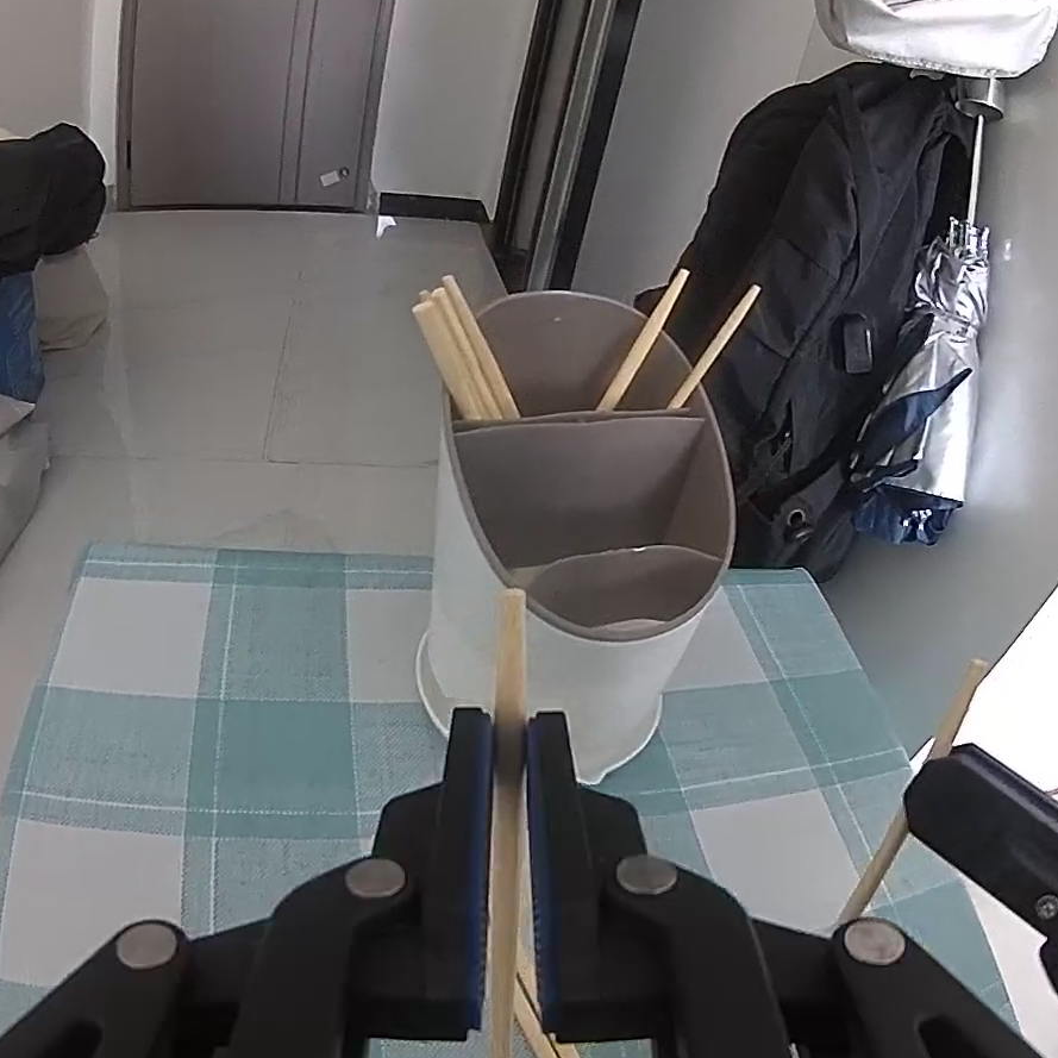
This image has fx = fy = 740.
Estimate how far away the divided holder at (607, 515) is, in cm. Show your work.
Physical span ≈ 11.2 cm
Edge pixels: (435, 523), (729, 552)
Span in pixels = sqrt((729 - 435)^2 + (552 - 523)^2) = 295 px
Distance from the camera = focal length * physical span / span in pixels = 740 * 11.2 / 295 = 28.1 cm
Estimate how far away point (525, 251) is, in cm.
199.0
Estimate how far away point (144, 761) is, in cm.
28.0
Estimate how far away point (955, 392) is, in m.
0.402
